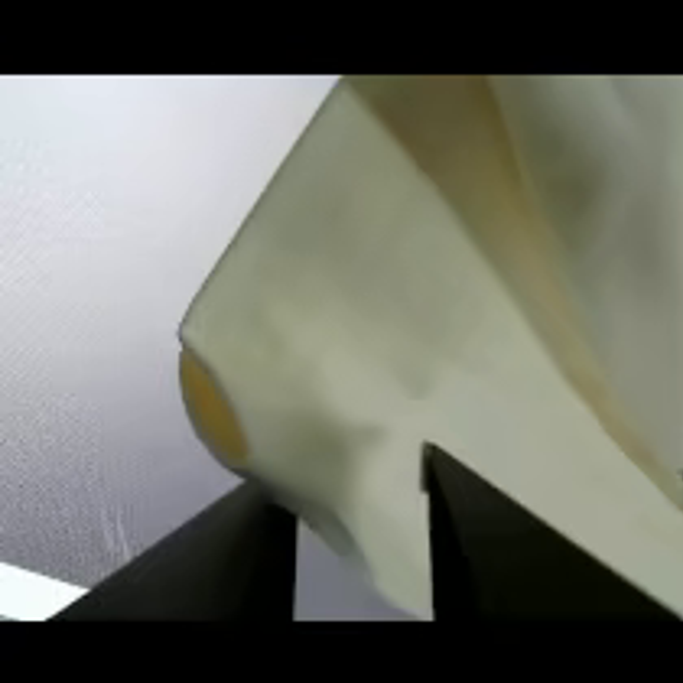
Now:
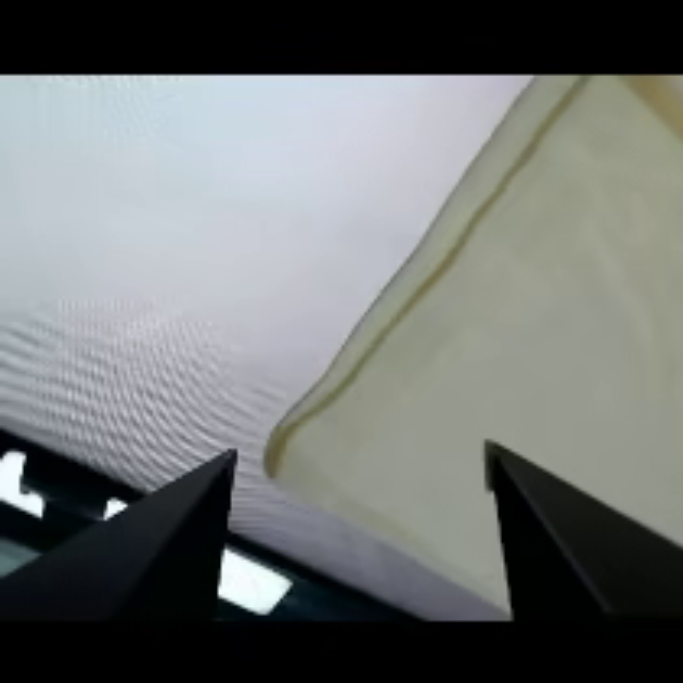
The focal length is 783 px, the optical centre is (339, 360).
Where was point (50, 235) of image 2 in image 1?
out of view
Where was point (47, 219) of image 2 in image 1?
out of view
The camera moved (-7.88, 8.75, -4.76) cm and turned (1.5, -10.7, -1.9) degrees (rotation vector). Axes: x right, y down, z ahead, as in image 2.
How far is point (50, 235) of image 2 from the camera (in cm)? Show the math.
Same point in image 1: out of view, so can't triangulate
Depth by eye ~ 19.2 cm
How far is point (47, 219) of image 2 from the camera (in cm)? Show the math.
Same point in image 1: out of view, so can't triangulate
Depth by eye ~ 19.0 cm
